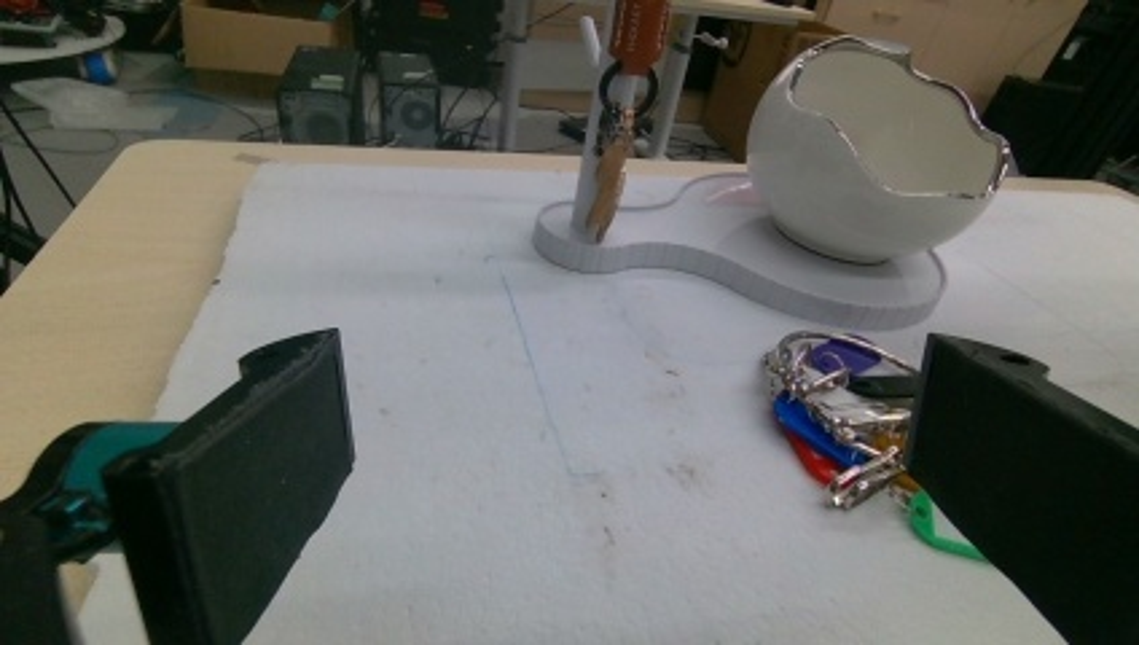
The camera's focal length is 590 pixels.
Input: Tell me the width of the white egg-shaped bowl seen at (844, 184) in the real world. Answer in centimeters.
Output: Maybe 12.5 cm.
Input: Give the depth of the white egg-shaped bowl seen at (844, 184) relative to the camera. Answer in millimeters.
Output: About 292 mm.
